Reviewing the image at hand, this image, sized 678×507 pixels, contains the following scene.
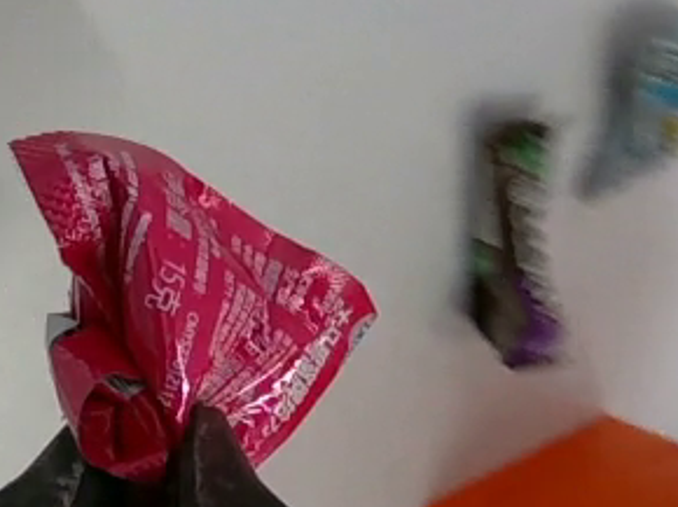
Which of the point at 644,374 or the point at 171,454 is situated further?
the point at 644,374

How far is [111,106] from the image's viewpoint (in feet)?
0.834

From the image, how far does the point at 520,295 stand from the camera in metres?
0.416

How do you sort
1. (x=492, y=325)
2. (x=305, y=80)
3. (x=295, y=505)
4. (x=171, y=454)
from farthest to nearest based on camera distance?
(x=492, y=325)
(x=295, y=505)
(x=305, y=80)
(x=171, y=454)

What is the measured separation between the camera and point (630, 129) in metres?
0.495

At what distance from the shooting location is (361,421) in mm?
400

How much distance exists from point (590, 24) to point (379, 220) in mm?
162

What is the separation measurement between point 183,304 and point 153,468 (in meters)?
0.026

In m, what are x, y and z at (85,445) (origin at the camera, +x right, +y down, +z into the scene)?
(-0.032, 0.025, 0.114)

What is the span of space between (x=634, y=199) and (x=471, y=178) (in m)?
0.181

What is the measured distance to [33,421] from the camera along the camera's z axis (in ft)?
0.854

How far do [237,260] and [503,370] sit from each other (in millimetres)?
362

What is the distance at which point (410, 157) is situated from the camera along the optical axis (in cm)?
37.5

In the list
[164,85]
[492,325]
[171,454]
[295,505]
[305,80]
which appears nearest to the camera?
[171,454]

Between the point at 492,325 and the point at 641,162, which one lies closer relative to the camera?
the point at 492,325

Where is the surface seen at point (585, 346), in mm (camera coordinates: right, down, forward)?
(143, 56, 568)

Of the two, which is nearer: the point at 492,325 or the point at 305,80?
the point at 305,80

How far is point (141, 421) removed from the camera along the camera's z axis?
0.125 metres

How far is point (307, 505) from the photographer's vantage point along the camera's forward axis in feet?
1.268

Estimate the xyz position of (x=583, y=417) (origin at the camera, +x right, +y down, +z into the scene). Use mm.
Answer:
(150, 103, 596)

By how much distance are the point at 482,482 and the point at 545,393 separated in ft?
0.234

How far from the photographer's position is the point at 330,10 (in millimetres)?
315

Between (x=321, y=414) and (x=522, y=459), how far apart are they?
0.204m
